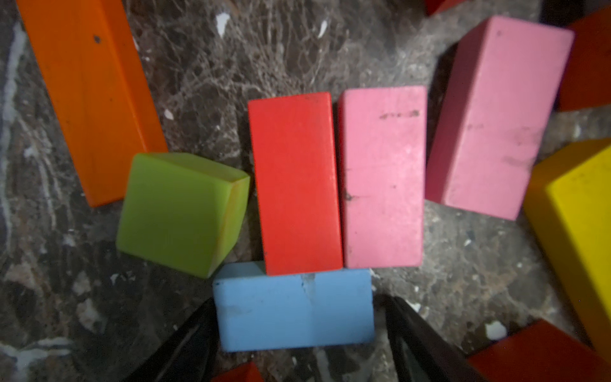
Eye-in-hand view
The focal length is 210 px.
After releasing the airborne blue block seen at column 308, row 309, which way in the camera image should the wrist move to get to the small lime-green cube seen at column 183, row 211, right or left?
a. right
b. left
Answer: b
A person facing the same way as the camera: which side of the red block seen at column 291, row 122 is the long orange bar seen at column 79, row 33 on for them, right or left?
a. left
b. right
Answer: a
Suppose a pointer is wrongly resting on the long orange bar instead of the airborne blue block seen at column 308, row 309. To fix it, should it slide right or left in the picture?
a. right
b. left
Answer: a
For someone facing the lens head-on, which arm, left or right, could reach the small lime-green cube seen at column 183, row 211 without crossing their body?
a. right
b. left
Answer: a
